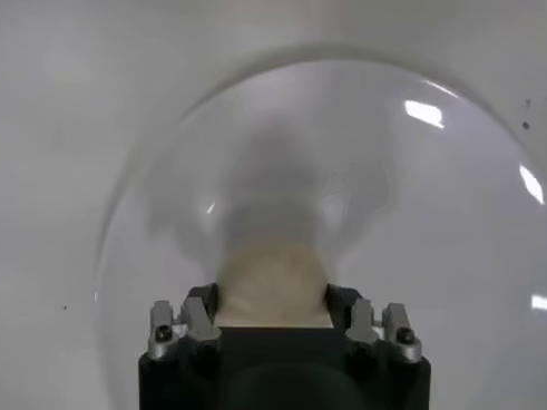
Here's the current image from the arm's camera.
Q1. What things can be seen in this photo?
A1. A shiny round white plate, a pale beige object, and a black and silver gripper.

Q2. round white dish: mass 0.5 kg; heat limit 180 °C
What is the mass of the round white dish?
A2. 0.5 kg

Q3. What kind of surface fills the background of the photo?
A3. A plain whitish-grey surface with a few small dark specks.

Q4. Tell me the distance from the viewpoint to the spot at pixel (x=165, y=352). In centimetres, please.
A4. 13.9

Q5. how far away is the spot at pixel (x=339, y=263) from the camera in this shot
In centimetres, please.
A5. 25.6

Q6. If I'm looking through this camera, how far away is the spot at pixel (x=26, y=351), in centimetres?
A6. 23.7

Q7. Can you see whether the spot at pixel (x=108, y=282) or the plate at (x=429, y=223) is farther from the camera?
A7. plate at (x=429, y=223)

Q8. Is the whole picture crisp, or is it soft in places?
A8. It is soft and somewhat blurry, especially around the pale object between the jaws.

